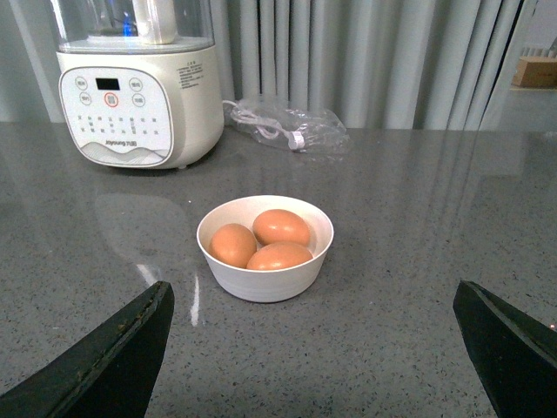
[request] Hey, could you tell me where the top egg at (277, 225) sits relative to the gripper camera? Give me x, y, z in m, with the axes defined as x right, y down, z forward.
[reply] (-0.002, 0.012, 0.322)
